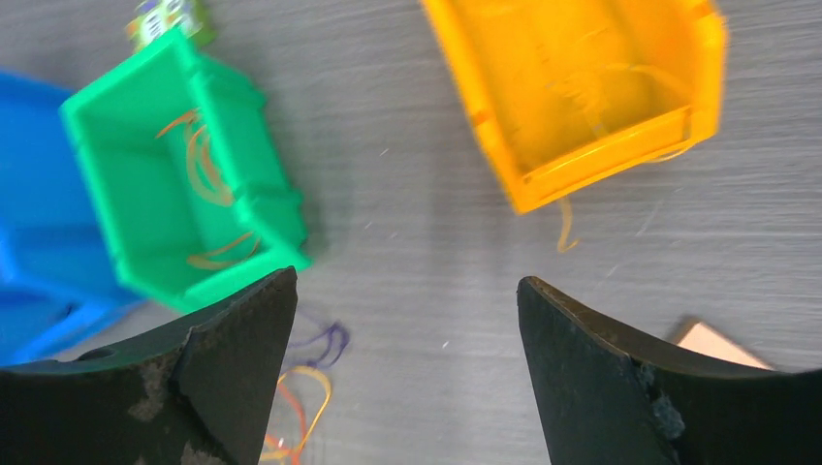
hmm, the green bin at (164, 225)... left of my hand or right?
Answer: left
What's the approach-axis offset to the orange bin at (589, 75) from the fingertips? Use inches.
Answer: roughly 7.0 in
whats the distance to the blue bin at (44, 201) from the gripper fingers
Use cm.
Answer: roughly 33.5 cm
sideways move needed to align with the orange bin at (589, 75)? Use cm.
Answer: right: 12.0 cm
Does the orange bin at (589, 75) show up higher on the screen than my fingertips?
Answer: yes
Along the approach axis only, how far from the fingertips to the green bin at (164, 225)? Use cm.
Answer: roughly 13.7 cm
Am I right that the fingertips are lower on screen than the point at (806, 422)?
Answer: no
